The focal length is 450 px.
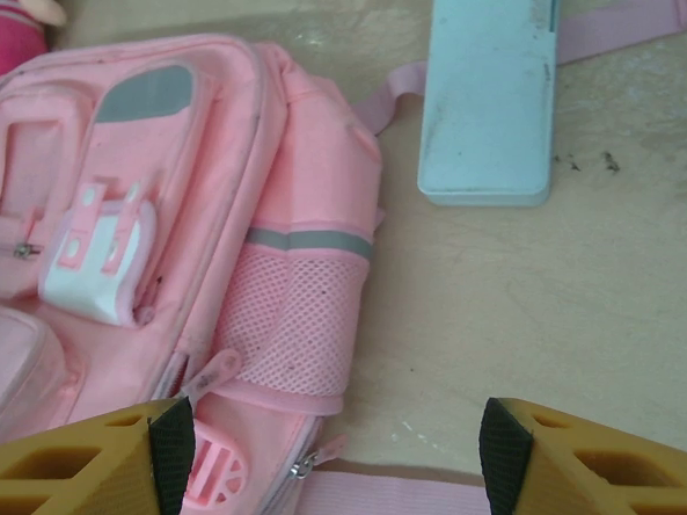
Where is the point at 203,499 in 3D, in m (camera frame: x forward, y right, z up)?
(0.212, -0.066, -0.114)

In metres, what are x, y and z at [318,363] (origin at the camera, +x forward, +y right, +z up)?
(0.210, -0.012, -0.049)

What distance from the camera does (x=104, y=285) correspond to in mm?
234

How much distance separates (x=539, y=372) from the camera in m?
0.230

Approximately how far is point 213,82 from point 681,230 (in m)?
0.251

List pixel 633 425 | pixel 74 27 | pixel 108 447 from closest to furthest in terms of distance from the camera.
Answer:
pixel 108 447 < pixel 633 425 < pixel 74 27

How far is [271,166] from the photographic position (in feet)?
0.767

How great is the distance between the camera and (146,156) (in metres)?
0.252

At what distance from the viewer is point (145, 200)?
24.0 cm

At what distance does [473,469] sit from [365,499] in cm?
6.7

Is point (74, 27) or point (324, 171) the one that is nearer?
point (324, 171)

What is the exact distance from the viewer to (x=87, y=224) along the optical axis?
25.5 centimetres

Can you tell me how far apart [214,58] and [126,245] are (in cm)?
11.7

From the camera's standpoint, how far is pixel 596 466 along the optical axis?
7.2 centimetres

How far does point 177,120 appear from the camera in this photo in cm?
24.7

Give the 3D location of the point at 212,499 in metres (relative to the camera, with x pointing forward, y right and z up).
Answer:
(0.212, -0.062, -0.114)

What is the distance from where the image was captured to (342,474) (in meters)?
0.269

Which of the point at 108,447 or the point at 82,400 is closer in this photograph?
the point at 108,447

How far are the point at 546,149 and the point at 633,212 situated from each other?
0.057m

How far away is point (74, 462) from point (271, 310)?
147 millimetres

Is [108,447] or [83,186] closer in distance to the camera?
[108,447]

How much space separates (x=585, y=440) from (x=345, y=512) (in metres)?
0.232

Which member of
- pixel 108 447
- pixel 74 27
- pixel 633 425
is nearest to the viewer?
pixel 108 447
